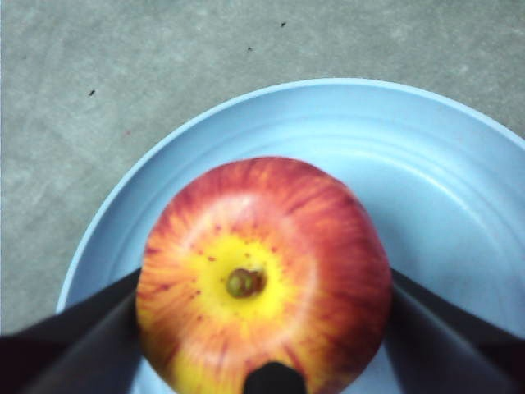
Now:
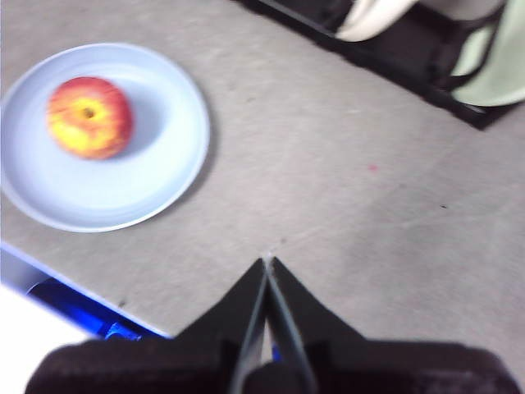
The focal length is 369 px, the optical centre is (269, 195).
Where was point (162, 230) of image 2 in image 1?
out of view
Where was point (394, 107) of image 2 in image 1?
out of view
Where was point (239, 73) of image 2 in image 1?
out of view
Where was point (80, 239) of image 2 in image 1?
out of view
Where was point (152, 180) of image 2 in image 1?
out of view
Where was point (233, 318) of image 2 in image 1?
on the gripper
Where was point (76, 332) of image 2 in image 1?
out of view
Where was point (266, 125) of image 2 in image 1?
out of view
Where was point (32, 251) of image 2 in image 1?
out of view
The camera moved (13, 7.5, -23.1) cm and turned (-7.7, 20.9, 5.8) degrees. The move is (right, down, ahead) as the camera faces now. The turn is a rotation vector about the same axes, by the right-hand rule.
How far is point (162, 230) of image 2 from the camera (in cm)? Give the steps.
Match in image 1: out of view, so can't triangulate
Depth ≈ 36.8 cm
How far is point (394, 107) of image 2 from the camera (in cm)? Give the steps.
Match in image 1: out of view, so can't triangulate
Depth ≈ 44.2 cm
